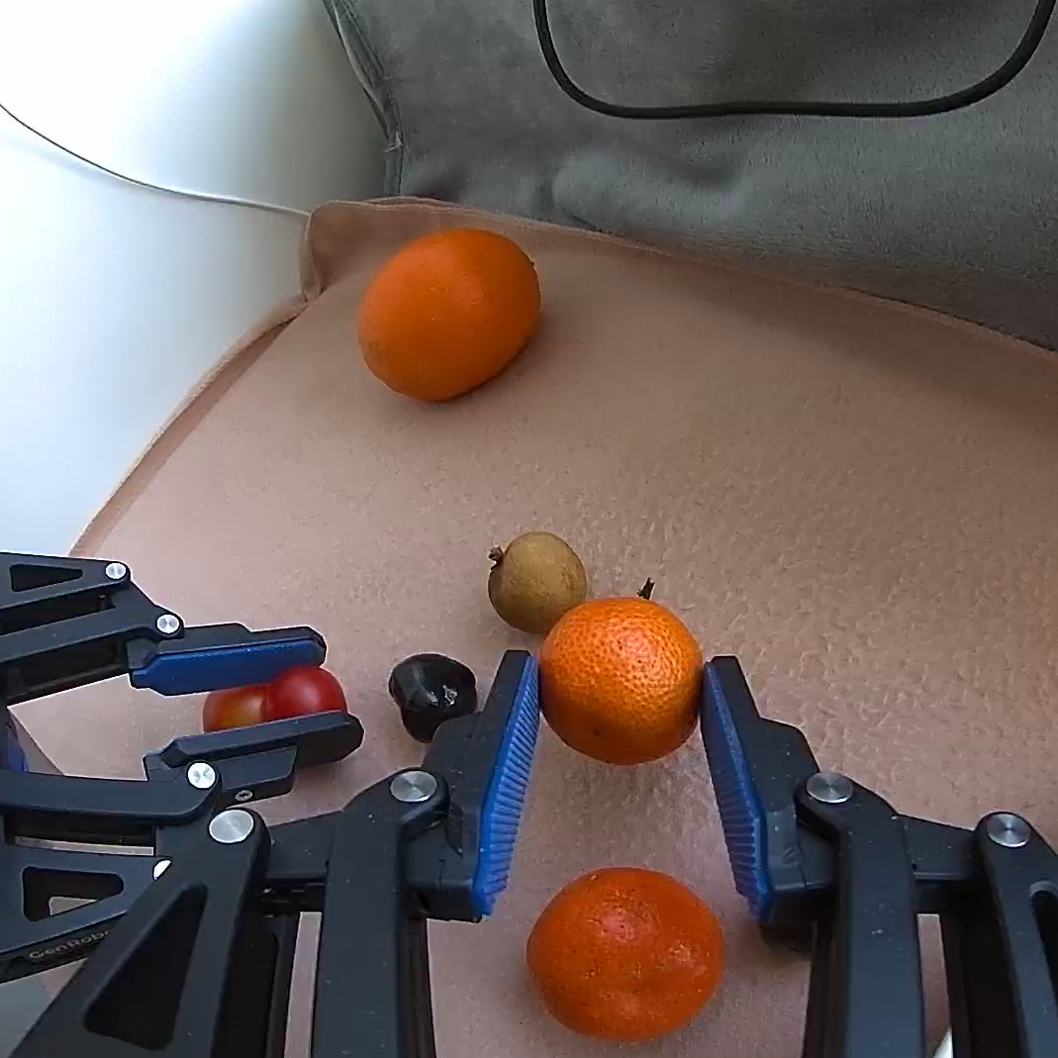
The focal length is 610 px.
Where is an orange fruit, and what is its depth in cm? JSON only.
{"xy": [446, 314], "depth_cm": 20.6}
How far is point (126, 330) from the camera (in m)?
0.240
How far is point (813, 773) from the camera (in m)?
0.082
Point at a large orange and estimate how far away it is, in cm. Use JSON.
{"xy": [617, 667], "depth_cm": 11.5}
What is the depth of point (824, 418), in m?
0.185
